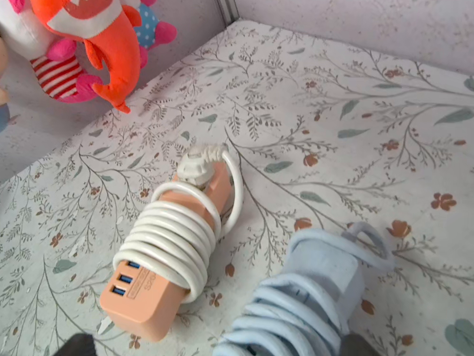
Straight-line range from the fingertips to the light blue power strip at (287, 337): 96 millimeters.
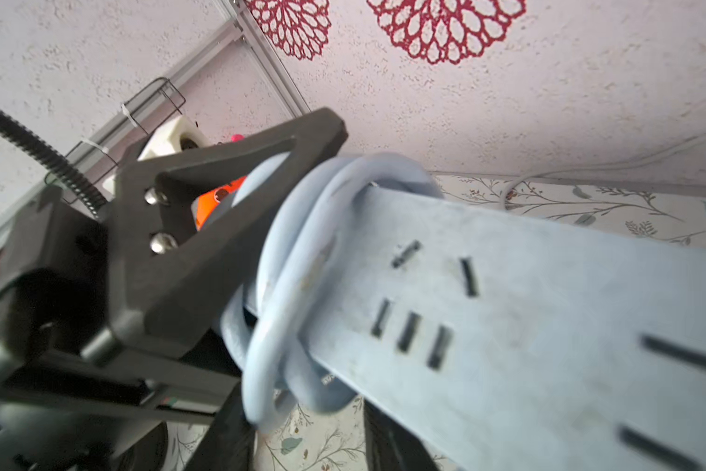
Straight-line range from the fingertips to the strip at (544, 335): 67 millimeters.
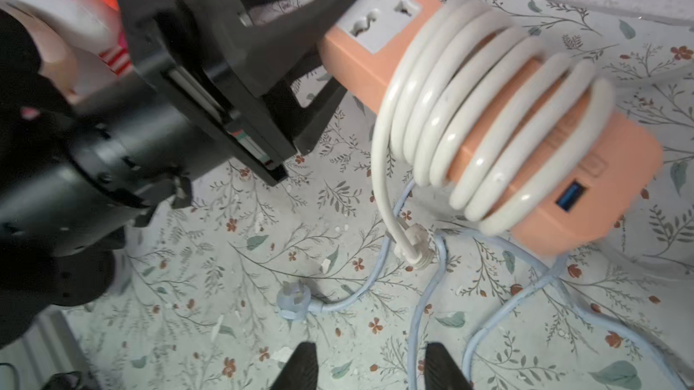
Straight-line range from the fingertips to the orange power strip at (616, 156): 109 millimeters.
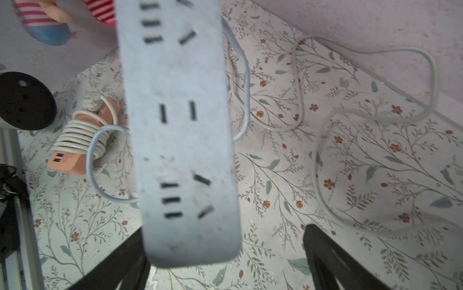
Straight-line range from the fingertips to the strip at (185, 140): 62 millimeters.
